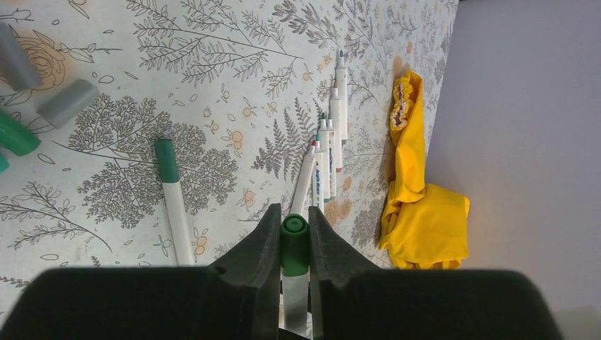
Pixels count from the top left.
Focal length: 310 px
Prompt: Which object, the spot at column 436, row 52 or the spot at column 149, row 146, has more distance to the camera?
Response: the spot at column 436, row 52

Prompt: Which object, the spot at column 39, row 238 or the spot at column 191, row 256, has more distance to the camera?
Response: the spot at column 191, row 256

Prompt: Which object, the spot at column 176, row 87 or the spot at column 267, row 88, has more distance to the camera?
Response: the spot at column 267, row 88

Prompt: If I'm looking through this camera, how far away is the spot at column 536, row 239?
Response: 0.604 metres

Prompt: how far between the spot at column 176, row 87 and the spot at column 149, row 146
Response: 0.046 metres

